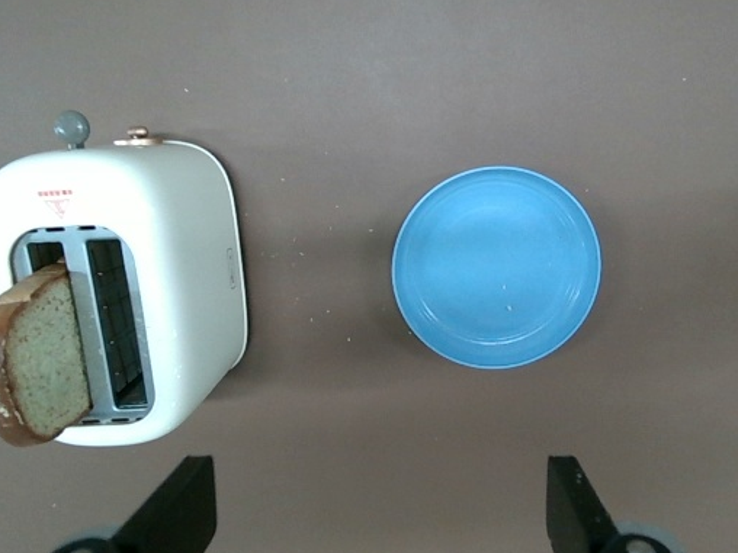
### Of the bread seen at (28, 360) and the blue plate seen at (496, 263), which would the gripper's fingertips have to travel a shorter distance to reach? Format: JSON
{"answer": "bread"}

### If we moved the white toaster instead of the camera, which way sideways would it need to go to be horizontally centred in the photo? Format: JSON
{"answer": "right"}

### With the bread as the reference, is the white toaster down or up on screen? Format: JSON
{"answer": "up"}

